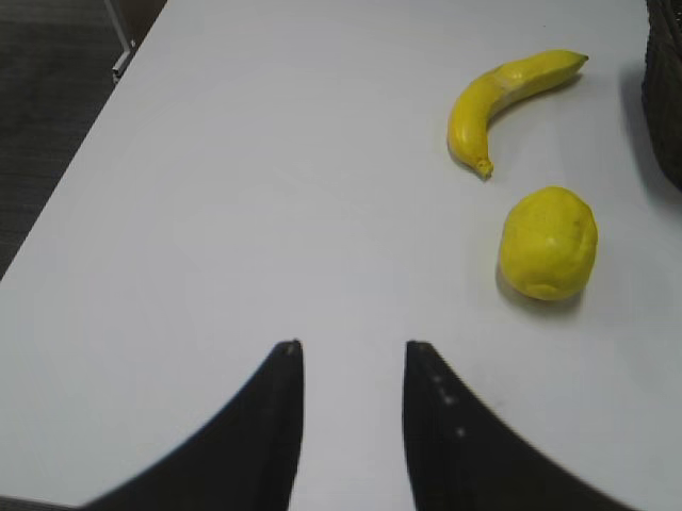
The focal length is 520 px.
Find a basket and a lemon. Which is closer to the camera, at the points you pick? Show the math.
Basket: at (662, 87), depth ≈ 44.7 cm
Lemon: at (548, 249), depth ≈ 35.3 cm
Depths: 35.3 < 44.7
Answer: lemon
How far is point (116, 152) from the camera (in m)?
0.53
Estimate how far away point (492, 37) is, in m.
0.62
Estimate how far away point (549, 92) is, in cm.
54.9
